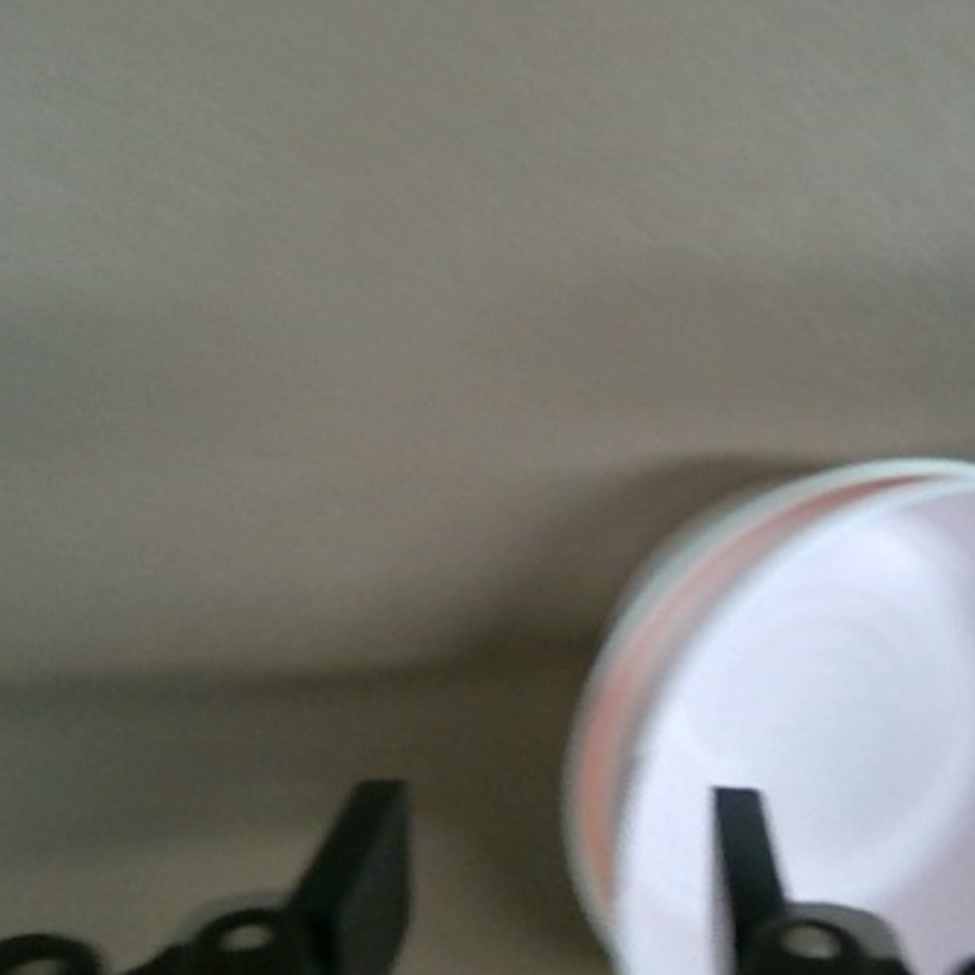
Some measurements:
Query: Give the depth of the white bowl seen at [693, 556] relative to the camera.
Result: About 20.6 cm
Query: Which direction and how far sideways to align the fingertips with the white bowl?
Result: Right 2.2 cm
Query: wrist view, fingers at the white bowl, up or down?
Result: Up
